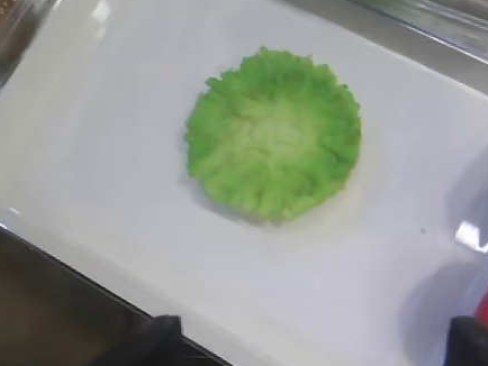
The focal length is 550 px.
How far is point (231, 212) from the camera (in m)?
0.385
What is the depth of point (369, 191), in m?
0.376
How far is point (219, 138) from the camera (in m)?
0.371
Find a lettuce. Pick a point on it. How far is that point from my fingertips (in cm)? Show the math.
Where the fingertips would meet: at (313, 356), depth ≈ 12.2 cm
Lettuce: at (273, 137), depth ≈ 36.9 cm
Ahead = object depth − fingertip depth = 36.9 − 12.2 = 24.7 cm
Right of the fingertips ≈ -2.8 cm
Down from the fingertips ≈ -9.7 cm
Straight-line distance = √(ahead² + right² + down²) = √(24.7² + (-2.8)² + (-9.7)²) = 26.7 cm
